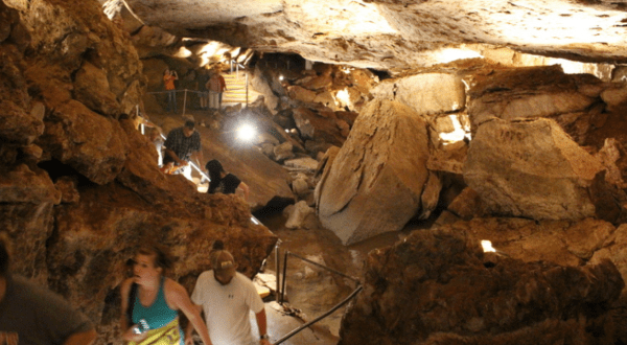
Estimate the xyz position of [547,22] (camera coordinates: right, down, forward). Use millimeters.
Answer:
(3294, -2115, 6316)

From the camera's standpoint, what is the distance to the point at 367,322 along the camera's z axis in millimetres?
3736

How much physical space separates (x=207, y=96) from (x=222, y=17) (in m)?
6.53

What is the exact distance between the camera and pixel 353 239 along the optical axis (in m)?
9.49

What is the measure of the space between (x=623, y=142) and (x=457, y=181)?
124 inches

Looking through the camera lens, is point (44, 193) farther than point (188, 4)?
No

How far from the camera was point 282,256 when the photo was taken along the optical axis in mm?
8812

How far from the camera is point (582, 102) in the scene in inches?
326

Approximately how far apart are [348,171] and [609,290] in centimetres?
681

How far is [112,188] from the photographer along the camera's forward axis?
4367mm

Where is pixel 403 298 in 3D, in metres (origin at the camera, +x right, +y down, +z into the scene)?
(0.73, 1.01, 3.60)

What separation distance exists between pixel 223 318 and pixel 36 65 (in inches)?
119

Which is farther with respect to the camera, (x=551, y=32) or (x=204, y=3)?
(x=204, y=3)

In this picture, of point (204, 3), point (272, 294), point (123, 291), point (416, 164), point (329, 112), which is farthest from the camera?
point (329, 112)

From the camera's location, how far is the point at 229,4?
8.20 meters

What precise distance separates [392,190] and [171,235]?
5.72 metres

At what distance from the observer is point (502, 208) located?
7270 millimetres

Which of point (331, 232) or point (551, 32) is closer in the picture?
point (551, 32)

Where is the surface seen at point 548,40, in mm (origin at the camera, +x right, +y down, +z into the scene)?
(3822, -2154, 7297)

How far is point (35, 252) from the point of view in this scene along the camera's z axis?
11.0 ft

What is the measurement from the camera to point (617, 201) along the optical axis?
6633 mm

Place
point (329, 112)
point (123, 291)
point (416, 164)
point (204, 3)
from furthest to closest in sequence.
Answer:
1. point (329, 112)
2. point (416, 164)
3. point (204, 3)
4. point (123, 291)

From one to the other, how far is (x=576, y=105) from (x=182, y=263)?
299 inches
